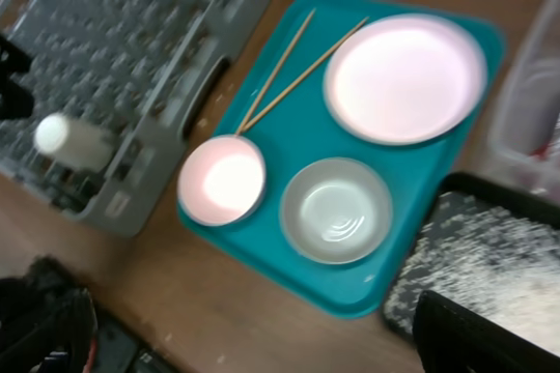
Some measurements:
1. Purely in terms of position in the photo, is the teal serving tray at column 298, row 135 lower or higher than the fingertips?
higher
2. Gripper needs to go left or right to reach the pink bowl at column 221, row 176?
left
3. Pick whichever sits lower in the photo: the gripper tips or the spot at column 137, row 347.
the spot at column 137, row 347
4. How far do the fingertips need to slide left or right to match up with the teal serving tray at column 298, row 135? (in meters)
0.061 to the right
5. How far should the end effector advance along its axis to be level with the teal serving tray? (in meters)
0.385
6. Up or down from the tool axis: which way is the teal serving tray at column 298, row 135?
down
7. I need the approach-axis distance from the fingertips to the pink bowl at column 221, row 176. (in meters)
0.354
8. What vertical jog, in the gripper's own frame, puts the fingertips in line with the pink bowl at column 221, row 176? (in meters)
0.110 down
